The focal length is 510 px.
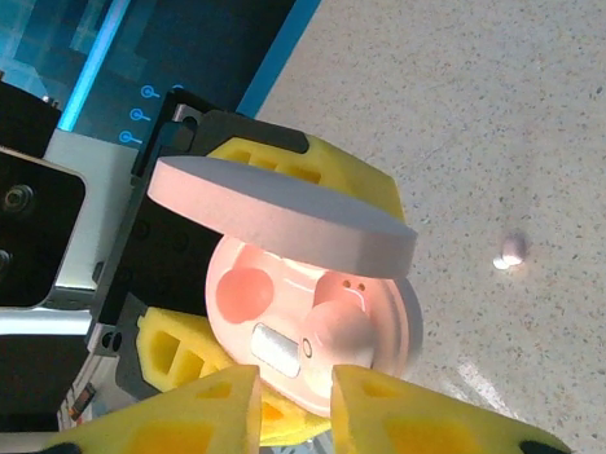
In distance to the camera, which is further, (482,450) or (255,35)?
(255,35)

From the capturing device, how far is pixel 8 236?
128 millimetres

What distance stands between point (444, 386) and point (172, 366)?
0.321 m

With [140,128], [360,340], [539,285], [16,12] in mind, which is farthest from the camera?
[140,128]

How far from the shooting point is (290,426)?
12.1 cm

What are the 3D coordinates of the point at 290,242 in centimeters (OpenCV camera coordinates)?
(-0.2, 0.2, 8.1)

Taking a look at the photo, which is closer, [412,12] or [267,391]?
[267,391]

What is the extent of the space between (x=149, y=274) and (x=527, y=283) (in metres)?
0.307

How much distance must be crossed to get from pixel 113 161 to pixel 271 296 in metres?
0.083

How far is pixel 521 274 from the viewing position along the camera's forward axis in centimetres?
38.6

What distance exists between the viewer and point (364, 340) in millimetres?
108

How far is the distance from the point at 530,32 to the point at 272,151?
1.237 ft

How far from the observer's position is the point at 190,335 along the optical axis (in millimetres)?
138

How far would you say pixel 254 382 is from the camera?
3.26 inches

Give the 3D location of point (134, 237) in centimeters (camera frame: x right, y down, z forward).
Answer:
(-5.4, 0.3, 16.0)

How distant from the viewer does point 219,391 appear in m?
0.081

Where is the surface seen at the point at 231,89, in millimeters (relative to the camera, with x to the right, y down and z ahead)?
(-108, -207, 751)

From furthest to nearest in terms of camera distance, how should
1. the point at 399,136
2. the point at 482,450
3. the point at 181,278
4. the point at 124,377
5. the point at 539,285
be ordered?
the point at 399,136 → the point at 539,285 → the point at 181,278 → the point at 124,377 → the point at 482,450

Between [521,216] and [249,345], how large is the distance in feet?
1.072

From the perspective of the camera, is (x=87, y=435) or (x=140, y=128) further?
(x=140, y=128)

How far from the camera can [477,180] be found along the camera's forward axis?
430mm

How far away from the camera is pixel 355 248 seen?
0.268ft

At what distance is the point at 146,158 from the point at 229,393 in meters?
0.112
